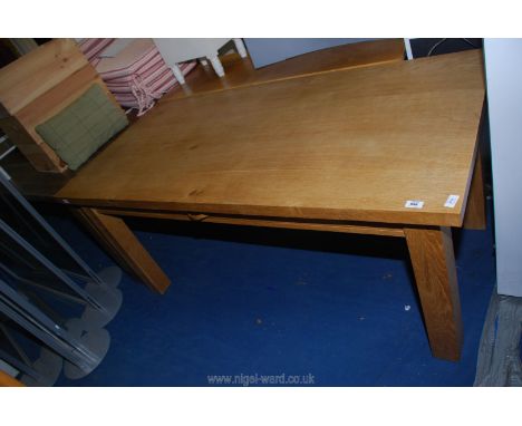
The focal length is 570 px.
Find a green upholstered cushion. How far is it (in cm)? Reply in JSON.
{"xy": [83, 126], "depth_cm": 297.4}
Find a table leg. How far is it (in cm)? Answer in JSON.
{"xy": [437, 288], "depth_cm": 204.3}
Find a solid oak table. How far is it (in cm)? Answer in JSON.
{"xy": [309, 167], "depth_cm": 205.4}
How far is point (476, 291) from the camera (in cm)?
247.1
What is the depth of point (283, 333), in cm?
265.8
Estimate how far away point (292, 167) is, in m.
2.088
